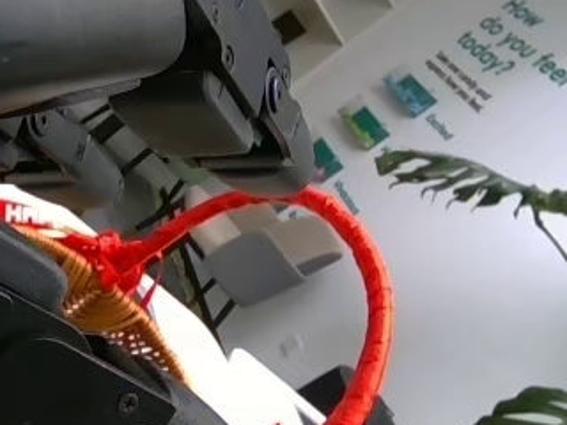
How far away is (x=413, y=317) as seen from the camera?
3.102m

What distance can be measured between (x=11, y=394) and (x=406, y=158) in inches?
88.68

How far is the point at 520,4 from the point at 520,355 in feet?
6.227

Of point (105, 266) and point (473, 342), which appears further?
point (473, 342)

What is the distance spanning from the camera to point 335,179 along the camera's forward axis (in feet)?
12.328

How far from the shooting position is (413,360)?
2991mm

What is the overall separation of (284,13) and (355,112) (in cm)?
94.8

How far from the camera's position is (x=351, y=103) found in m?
4.007

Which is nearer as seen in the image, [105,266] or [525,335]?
[105,266]

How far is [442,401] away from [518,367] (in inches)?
12.23

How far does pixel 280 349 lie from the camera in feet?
11.001

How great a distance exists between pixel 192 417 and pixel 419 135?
3.617m

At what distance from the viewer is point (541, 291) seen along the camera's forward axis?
2.903 meters

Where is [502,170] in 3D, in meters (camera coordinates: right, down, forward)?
(0.956, -0.180, 3.296)

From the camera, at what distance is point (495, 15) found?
12.591ft

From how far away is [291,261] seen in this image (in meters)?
3.242

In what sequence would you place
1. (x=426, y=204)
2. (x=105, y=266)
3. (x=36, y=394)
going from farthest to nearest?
(x=426, y=204)
(x=105, y=266)
(x=36, y=394)

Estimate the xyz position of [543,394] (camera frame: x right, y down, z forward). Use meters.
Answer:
(0.570, 0.406, 1.634)

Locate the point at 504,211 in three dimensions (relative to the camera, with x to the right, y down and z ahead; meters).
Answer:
(0.930, 0.001, 3.173)

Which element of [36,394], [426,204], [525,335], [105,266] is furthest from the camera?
[426,204]

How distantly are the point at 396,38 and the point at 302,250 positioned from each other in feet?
4.868

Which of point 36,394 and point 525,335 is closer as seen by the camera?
point 36,394

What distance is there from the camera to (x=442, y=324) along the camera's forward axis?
9.900 ft
